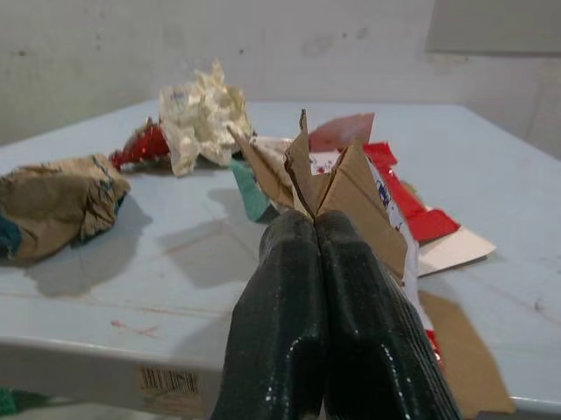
Q1. What's the camera's distance to the spot at pixel (92, 168)?
A) 64 centimeters
B) 139 centimeters
C) 13 centimeters
D) 29 centimeters
A1. D

Q2. In terms of distance to the camera, which is greater: the spot at pixel (401, 61) or the spot at pixel (134, 237)?
A) the spot at pixel (134, 237)
B) the spot at pixel (401, 61)
A2. B

Q3. I'm trying to tell which is farther from the camera, the spot at pixel (66, 73) or the spot at pixel (50, 312).
A) the spot at pixel (50, 312)
B) the spot at pixel (66, 73)
A3. B

Q4. Depth estimate for the spot at pixel (329, 397), please.
A) 13 centimeters
B) 6 centimeters
A4. B

Q5. depth of the spot at pixel (125, 104)
A) 92 centimeters
B) 165 centimeters
A5. A

Q6. How far would I have to move to get from the spot at pixel (329, 397) to the spot at pixel (66, 73) in a straight line?
A) 157 centimeters
B) 74 centimeters
C) 229 centimeters
D) 108 centimeters
A6. D

